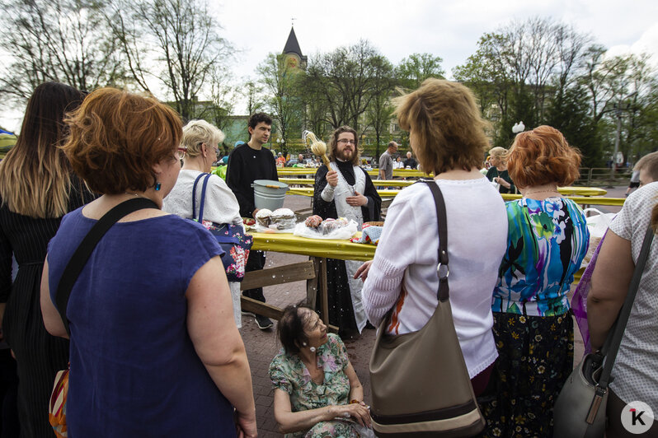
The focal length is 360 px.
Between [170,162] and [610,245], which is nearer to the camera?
[170,162]

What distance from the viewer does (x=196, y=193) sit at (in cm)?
234

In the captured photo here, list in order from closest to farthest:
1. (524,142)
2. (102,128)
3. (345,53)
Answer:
(102,128) < (524,142) < (345,53)

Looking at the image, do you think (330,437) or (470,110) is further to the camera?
(330,437)

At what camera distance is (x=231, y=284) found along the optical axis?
260cm

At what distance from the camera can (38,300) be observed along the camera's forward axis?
1.46m

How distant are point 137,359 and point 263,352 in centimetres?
261

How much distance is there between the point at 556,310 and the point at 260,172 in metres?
3.21

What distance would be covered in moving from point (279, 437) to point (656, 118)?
3151cm

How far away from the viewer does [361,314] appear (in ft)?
12.2

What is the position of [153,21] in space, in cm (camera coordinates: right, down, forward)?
(-1218, -1373, 2505)

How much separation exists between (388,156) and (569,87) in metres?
20.7

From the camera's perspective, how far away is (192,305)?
0.96 m

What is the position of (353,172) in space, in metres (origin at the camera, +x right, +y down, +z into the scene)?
(0.25, -0.47, 3.66)

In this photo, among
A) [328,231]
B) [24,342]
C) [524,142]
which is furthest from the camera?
[328,231]

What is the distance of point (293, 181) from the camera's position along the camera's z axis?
10734 mm

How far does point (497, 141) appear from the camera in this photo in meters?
28.1

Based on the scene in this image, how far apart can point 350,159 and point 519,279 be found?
7.70 feet

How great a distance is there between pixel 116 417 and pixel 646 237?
1.75m

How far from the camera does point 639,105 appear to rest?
25.7 meters

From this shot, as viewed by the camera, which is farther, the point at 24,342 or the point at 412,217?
the point at 24,342

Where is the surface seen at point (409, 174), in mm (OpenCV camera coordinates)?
(3825, -2138, 17141)

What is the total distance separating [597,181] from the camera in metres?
22.1
